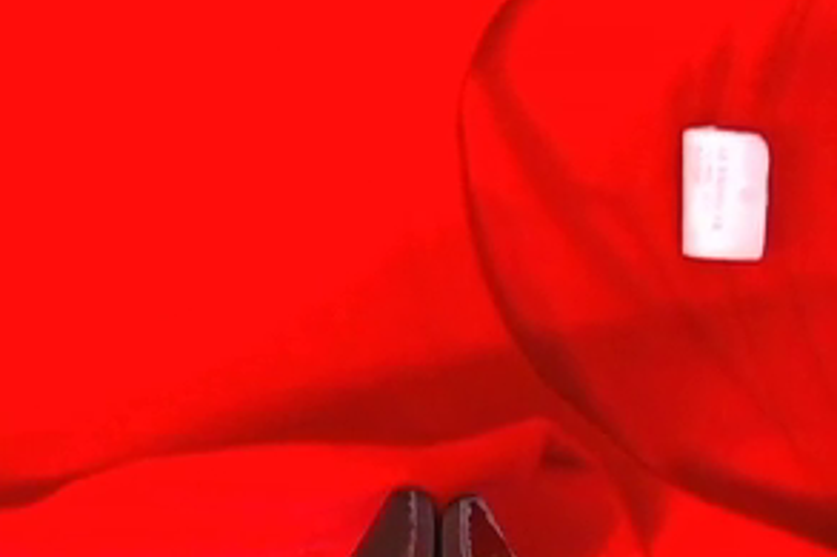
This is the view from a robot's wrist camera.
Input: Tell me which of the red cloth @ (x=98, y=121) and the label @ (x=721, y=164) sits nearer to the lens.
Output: label
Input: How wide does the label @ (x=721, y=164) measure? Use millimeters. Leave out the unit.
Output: 16
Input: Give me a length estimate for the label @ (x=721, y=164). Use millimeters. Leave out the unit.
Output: 26
